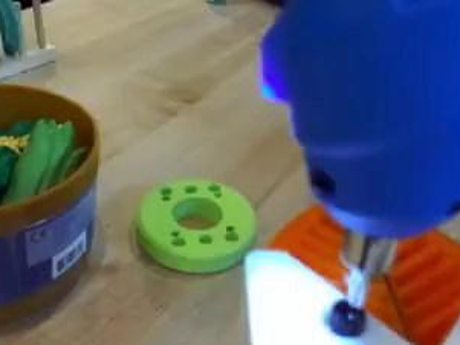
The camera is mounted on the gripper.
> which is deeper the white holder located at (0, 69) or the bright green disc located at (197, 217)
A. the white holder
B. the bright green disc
A. the white holder
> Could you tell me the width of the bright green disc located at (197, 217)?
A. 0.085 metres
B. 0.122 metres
A. 0.085 metres
